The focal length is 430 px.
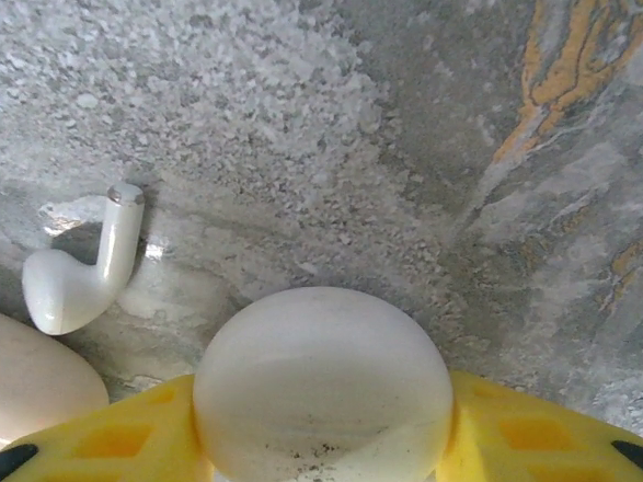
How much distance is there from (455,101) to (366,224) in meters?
0.026

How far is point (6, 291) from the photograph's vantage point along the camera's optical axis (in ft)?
0.294

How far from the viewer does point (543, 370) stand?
91 mm

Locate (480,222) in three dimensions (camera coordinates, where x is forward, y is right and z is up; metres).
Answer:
(0.077, 0.029, 0.003)

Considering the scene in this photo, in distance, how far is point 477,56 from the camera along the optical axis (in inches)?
2.57

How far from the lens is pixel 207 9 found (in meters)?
0.064

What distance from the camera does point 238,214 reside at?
0.259 ft

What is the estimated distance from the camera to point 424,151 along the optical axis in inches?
2.84

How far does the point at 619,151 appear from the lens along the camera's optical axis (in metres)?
0.070

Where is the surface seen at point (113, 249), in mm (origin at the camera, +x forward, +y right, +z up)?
(79, -39, -2)

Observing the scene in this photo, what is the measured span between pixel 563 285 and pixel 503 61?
0.044 metres

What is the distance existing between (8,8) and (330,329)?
0.072 m

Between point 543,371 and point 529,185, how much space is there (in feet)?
0.141

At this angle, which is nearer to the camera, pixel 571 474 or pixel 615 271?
pixel 571 474

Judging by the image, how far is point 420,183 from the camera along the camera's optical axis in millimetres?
75

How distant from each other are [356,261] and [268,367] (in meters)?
0.025

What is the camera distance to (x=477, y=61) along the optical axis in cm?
6.6

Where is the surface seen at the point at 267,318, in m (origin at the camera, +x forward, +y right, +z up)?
(0.075, -0.009, -0.014)
